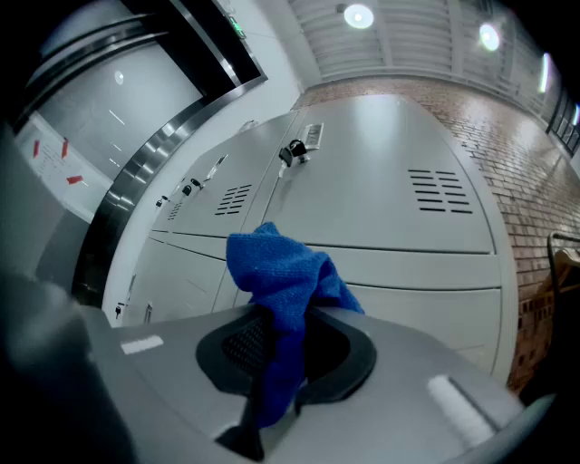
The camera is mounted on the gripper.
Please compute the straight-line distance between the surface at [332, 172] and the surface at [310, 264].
13.4 centimetres
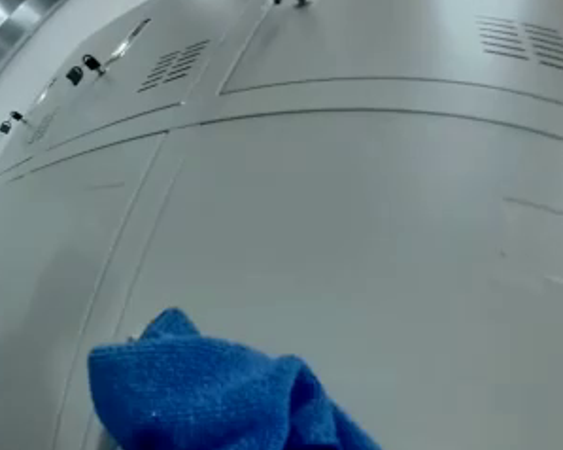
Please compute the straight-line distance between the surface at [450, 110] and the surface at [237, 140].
11.8 centimetres
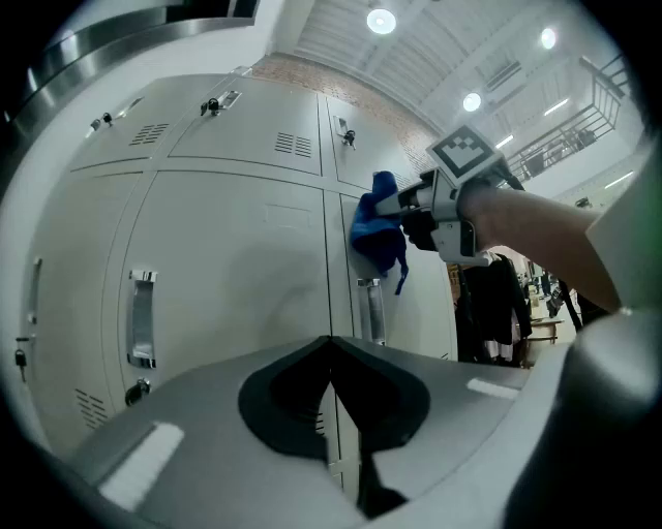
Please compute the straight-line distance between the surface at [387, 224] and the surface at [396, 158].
33.9 centimetres
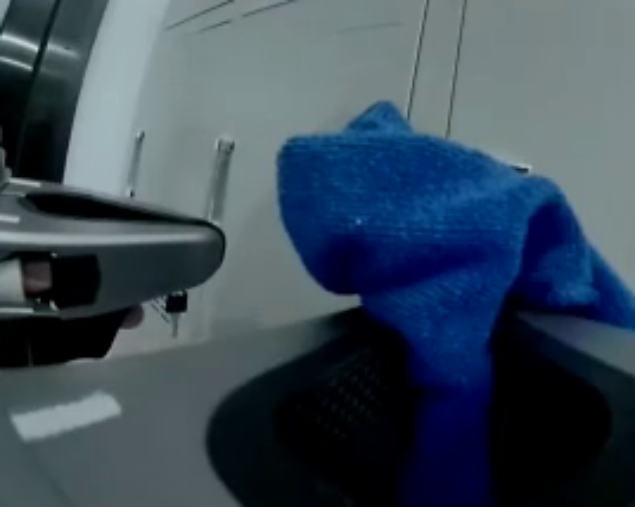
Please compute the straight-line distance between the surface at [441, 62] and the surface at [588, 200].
12.6 centimetres
